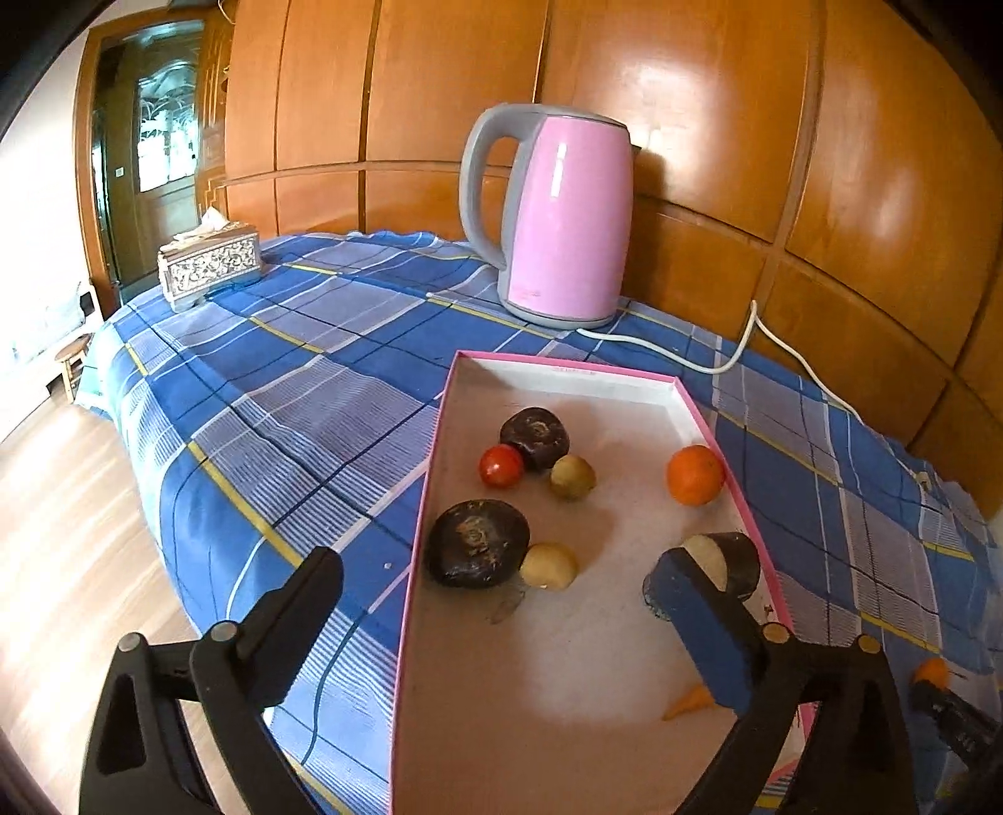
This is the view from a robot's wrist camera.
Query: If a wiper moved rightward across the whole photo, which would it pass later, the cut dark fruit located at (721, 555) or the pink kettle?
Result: The cut dark fruit
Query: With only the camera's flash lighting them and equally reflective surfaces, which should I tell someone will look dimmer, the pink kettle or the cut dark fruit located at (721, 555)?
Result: The pink kettle
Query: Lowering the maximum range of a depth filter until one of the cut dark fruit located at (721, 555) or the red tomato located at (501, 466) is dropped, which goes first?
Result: The red tomato
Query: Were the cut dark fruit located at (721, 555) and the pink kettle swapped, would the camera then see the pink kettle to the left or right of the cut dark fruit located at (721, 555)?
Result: Right
